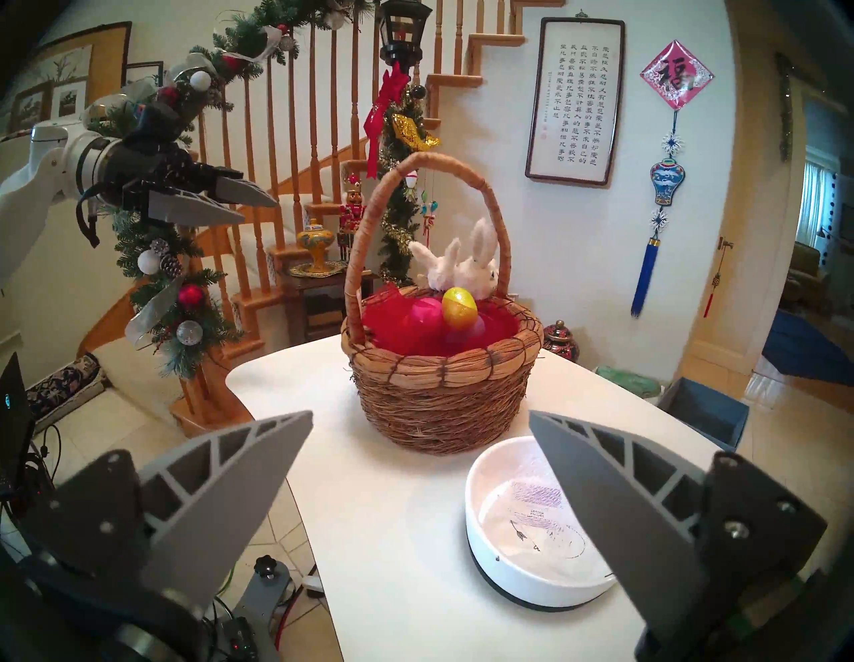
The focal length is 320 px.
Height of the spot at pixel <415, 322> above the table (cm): 13.2
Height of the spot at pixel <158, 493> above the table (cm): 20.2
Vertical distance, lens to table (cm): 26.0
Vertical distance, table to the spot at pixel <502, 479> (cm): 1.7
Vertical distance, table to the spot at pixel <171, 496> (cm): 20.2
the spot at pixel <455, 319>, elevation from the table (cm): 14.2
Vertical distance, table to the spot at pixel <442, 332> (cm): 12.5
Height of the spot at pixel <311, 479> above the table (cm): 0.0
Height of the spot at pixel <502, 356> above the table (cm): 12.3
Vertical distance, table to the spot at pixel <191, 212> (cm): 24.3
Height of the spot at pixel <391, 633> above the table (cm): 0.0
